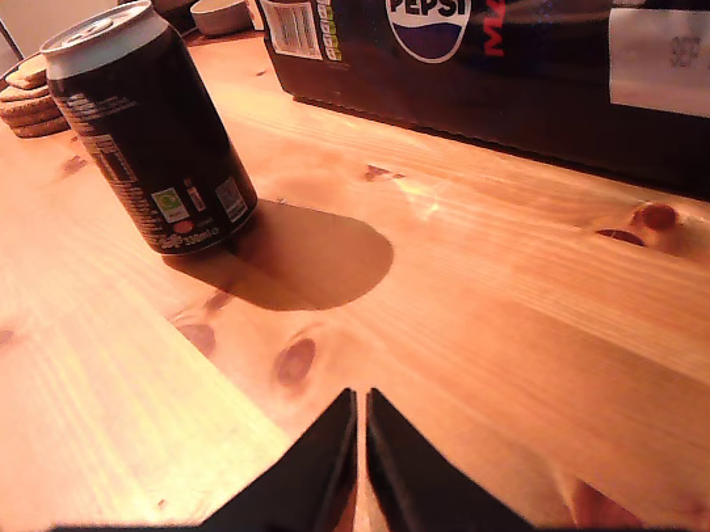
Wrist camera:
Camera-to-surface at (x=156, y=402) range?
9.2 inches

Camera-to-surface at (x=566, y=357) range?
7.5 inches

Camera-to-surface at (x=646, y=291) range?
8.0 inches

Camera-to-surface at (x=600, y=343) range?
7.5 inches

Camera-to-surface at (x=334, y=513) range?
3.6 inches

